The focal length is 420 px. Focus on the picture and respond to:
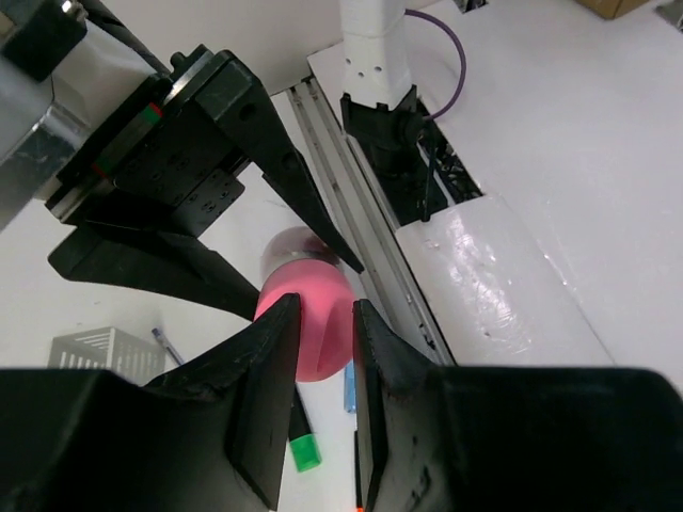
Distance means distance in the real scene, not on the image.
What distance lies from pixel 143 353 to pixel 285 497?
23.6cm

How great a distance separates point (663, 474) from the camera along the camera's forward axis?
0.097ft

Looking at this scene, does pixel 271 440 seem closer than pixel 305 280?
Yes

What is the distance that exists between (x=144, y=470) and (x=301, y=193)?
0.150 meters

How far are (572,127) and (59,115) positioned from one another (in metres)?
0.628

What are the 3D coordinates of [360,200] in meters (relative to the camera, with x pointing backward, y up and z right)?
(-0.596, 0.085, 0.026)

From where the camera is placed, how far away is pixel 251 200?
63.0 cm

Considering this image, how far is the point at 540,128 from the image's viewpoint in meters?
0.579

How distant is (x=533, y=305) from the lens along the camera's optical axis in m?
0.475

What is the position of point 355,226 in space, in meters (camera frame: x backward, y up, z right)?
(-0.578, 0.046, 0.020)

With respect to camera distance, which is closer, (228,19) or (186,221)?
(186,221)

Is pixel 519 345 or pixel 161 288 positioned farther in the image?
pixel 519 345

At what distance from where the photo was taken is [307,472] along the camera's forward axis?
0.449m

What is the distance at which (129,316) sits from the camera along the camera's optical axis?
583mm

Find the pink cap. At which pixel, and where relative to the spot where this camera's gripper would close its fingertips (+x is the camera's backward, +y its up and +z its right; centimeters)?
(320, 325), offset (-0.6, -0.8, -0.2)

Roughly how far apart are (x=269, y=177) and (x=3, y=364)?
641 millimetres

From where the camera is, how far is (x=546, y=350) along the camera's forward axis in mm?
450

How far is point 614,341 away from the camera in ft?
1.452
